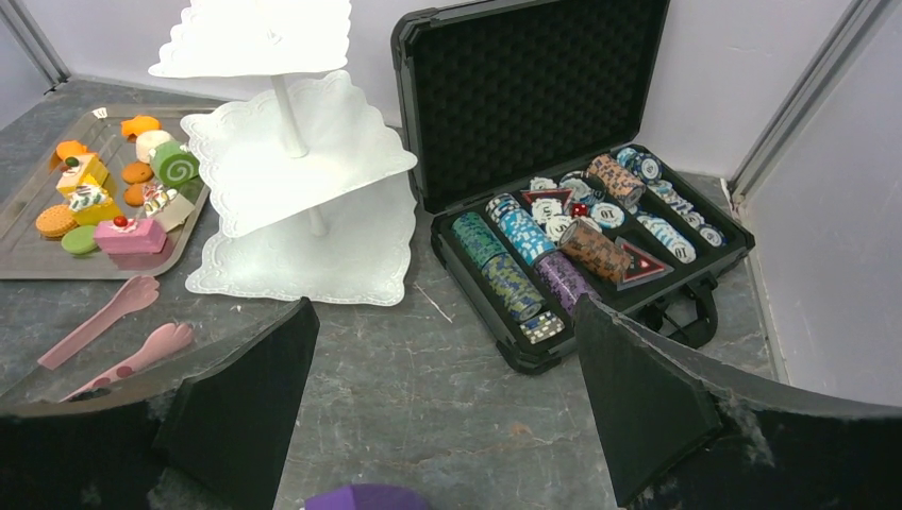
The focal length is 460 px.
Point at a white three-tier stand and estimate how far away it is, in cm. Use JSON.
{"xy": [299, 151], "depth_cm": 47.6}
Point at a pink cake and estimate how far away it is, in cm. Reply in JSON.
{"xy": [139, 238], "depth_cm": 53.9}
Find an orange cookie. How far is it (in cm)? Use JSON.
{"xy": [54, 222], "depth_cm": 57.3}
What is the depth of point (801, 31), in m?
0.537
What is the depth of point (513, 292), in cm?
46.2
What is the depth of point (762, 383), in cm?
8.1
